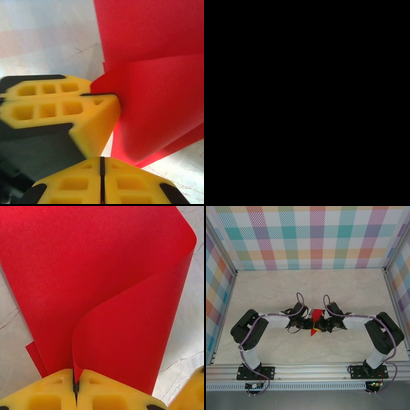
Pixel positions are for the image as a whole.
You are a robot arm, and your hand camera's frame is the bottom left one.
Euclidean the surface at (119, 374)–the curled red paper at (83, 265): 56mm
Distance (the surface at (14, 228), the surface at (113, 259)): 47mm
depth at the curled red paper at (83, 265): 94mm
